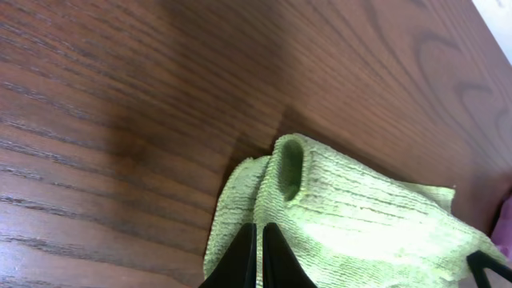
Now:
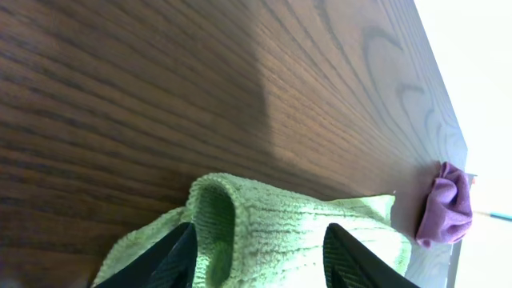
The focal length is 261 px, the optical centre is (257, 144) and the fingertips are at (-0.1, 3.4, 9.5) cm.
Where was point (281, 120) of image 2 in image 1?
[339, 105]
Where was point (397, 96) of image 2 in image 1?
[455, 94]
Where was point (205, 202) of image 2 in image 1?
[285, 155]
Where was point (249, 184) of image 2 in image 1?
[314, 141]
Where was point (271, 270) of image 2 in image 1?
[327, 195]
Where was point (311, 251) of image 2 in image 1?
[357, 197]
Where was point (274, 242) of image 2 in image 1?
[329, 178]
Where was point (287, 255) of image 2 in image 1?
[338, 191]
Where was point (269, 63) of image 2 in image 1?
[330, 63]
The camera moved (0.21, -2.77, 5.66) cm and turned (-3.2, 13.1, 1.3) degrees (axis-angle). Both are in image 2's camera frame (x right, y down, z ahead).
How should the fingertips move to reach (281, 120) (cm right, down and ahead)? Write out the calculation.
Same point in image 1: (339, 105)
Lens distortion: small
Corrected for the turn = (339, 105) rotated by (3.2, -13.1, -1.3) degrees = (276, 91)
Shift in y = 91 - 120 = -29 px
Pixels from centre = 91 - 144 = -53 px
Depth = (focal length · move down - pixels from centre · move ahead) / shift = (261 · (-2.77) - (-53) · 5.66) / (-29) = (-722.97 - (-299.98)) / (-29) = -422.99 / (-29) = 14.6 cm
Right of the camera = (x - centre x) · depth / focal length = (281 - 257) · 14.6 / 261 = 1.3 cm
Down from the camera = (y - centre y) · depth / focal length = (120 - 144) · 14.6 / 261 = -1.3 cm
Offset = (right, down, depth) - fingertips = (1.3, -1.3, 14.6) - (-0.1, 3.4, 9.5) = (1.4, -4.7, 5.1) cm
If I closed now, would that point be between the fingertips? no
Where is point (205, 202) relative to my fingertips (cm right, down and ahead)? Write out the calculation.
Same point in image 1: (285, 155)
Lens distortion: small
Corrected for the turn = (285, 155) rotated by (3.2, -13.1, -1.3) degrees = (225, 140)
Shift in y = 140 - 202 = -62 px
Pixels from centre = 140 - 144 = -4 px
Depth = (focal length · move down - pixels from centre · move ahead) / shift = (261 · (-2.77) - (-4) · 5.66) / (-62) = (-722.97 - (-22.64)) / (-62) = -700.33 / (-62) = 11.3 cm
Right of the camera = (x - centre x) · depth / focal length = (205 - 257) · 11.3 / 261 = -2.3 cm
Down from the camera = (y - centre y) · depth / focal length = (202 - 144) · 11.3 / 261 = 2.5 cm
Offset = (right, down, depth) - fingertips = (-2.3, 2.5, 11.3) - (-0.1, 3.4, 9.5) = (-2.2, -0.9, 1.8) cm
If I closed now, would that point be between the fingertips? no
